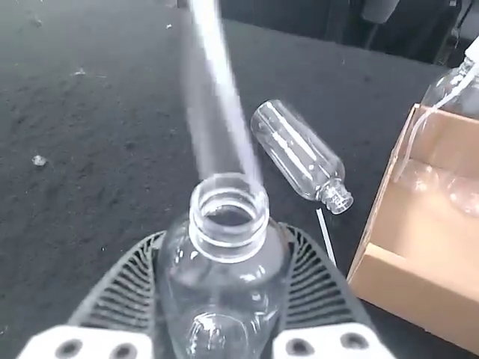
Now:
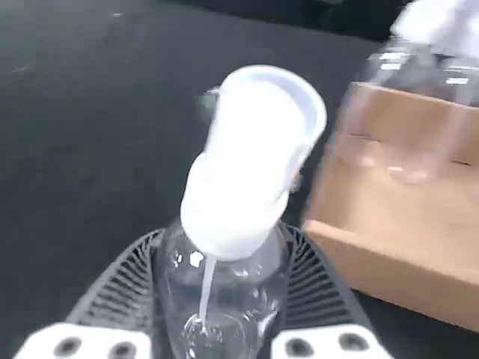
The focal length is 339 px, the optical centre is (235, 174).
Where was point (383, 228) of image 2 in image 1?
[438, 257]
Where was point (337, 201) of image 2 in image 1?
[389, 225]
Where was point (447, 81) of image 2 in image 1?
out of view
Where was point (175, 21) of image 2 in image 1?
[228, 35]
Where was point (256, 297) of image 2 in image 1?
moved
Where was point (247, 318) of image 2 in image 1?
moved
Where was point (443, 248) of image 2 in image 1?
out of view
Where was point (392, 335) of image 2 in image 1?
out of view
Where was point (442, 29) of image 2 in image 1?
out of view
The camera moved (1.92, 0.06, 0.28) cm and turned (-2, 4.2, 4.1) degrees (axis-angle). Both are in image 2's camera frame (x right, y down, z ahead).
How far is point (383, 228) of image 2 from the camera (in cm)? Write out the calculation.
Match in image 1: (438, 257)
Lens distortion: small
With the camera's turn undone = (438, 257) rotated by (2, -4.2, -4.1) degrees = (409, 228)
Shift in x = 409 - 383 = 26 px
Pixels from centre = 409 - 235 = 174 px
Depth = (focal length · move right - pixels from centre · move ahead) / shift = (339 · 1.92 - 174 · 0.28) / 26 = (650.88 - 48.72) / 26 = 602.16 / 26 = 23.2 cm
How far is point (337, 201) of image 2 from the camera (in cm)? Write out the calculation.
Match in image 1: (389, 225)
Lens distortion: small
With the camera's turn undone = (389, 225) rotated by (2, -4.2, -4.1) degrees = (362, 202)
Shift in x = 362 - 337 = 25 px
Pixels from centre = 362 - 235 = 127 px
Depth = (focal length · move right - pixels from centre · move ahead) / shift = (339 · 1.92 - 127 · 0.28) / 25 = (650.88 - 35.56) / 25 = 615.32 / 25 = 24.6 cm
